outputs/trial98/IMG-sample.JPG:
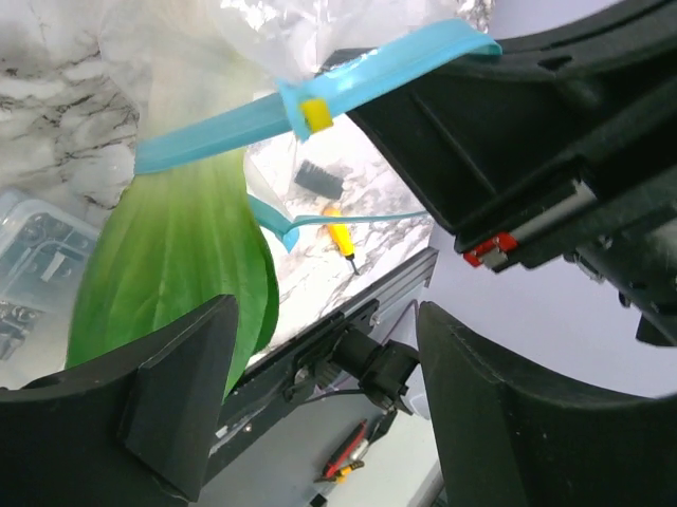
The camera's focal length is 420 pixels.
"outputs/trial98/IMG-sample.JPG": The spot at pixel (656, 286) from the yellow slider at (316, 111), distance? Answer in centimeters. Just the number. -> 13.5
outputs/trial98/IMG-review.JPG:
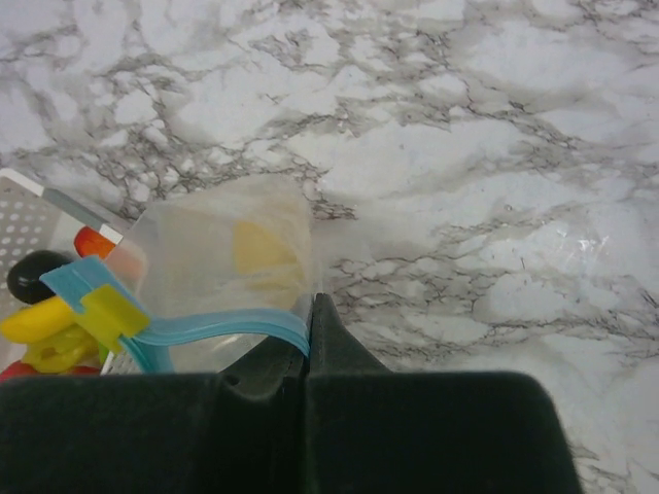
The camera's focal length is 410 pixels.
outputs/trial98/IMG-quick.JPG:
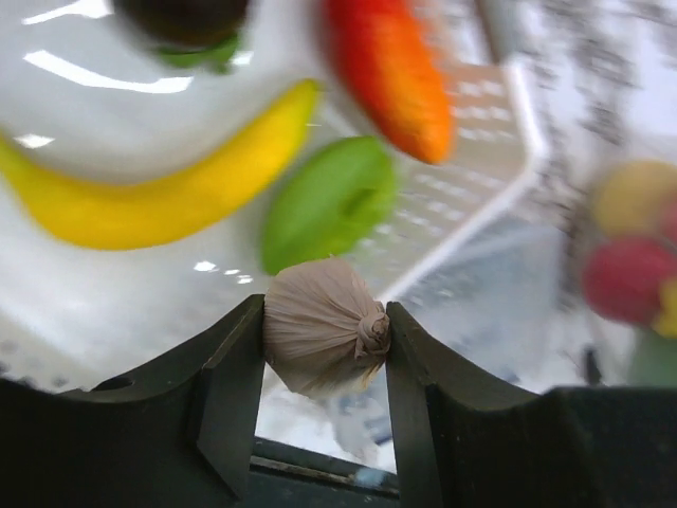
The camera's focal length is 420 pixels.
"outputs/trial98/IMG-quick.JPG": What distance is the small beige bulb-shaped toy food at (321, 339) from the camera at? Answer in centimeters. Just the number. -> 12.2
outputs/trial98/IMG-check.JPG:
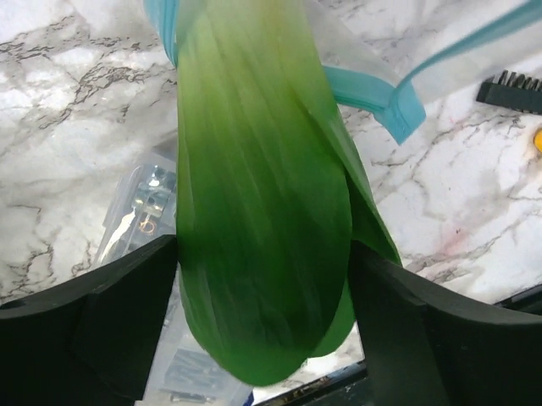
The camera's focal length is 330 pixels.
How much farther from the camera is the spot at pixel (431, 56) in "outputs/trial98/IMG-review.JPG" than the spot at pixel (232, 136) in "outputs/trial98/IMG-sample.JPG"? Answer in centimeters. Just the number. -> 24.8
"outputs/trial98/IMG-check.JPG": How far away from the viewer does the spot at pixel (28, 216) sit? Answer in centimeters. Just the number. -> 20.6
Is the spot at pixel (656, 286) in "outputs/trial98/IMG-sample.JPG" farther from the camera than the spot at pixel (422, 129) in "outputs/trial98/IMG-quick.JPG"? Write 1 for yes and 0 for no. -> 0
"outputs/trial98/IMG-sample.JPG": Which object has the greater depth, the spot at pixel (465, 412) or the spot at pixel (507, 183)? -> spot at pixel (507, 183)
